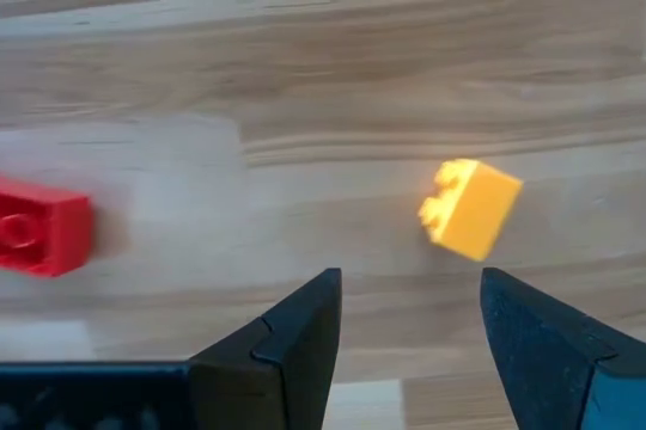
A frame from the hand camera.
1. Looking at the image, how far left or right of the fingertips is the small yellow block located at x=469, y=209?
Close to 2.1 centimeters to the right.
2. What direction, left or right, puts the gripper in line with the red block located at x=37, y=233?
Hmm, left.
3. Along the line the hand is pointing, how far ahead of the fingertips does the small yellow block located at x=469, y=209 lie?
I'd say 3.4 centimeters.
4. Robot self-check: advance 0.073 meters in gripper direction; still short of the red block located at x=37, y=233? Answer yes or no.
No
